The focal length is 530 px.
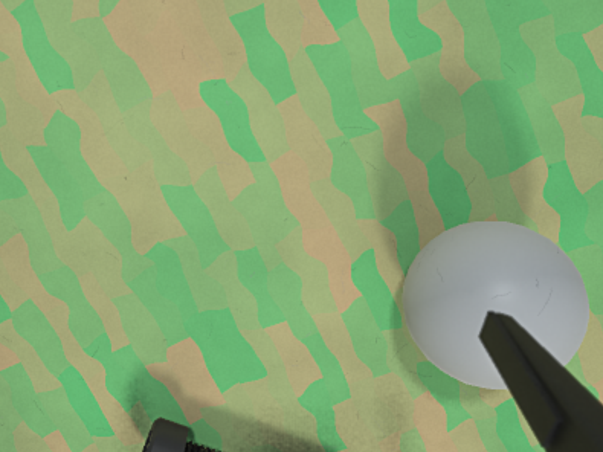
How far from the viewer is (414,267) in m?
0.190

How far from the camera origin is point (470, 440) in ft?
0.790

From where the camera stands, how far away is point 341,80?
19.6 centimetres

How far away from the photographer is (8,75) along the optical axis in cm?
18.0

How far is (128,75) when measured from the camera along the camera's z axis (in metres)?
0.186

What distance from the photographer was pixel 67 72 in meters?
0.182

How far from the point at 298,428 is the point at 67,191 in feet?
0.452

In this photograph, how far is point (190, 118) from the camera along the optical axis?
192 millimetres

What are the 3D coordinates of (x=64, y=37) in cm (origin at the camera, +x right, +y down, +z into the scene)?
(-8.4, -6.7, 17.9)

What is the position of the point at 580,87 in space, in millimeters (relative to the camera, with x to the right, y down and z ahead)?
(100, -50, 208)

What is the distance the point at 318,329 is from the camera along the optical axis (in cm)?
21.9
